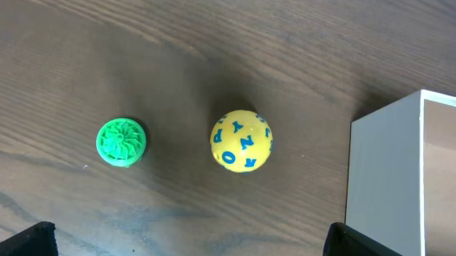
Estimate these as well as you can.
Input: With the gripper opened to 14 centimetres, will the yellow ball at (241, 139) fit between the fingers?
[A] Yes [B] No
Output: [A] Yes
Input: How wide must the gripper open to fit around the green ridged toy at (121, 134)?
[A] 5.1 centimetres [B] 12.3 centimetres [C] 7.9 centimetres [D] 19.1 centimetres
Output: [A] 5.1 centimetres
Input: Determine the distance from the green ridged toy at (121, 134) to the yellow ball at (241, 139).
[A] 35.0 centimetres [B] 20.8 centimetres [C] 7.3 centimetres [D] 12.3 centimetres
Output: [D] 12.3 centimetres
